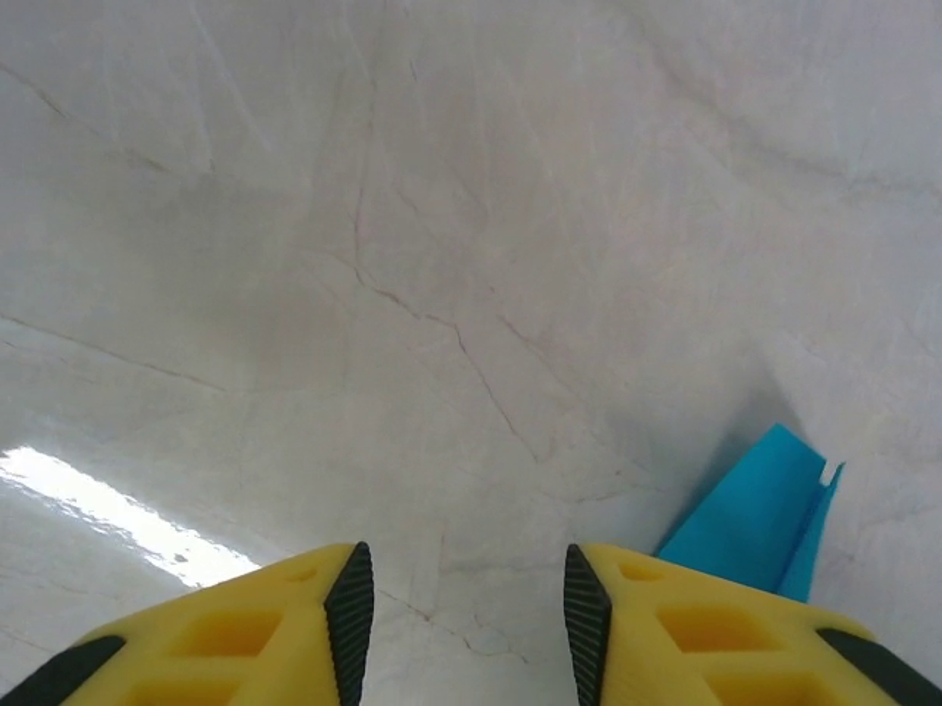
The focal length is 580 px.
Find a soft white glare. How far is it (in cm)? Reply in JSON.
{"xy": [171, 547], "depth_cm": 16.4}
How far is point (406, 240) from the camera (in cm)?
17.4
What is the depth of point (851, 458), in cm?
28.3
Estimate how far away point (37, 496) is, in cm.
14.8
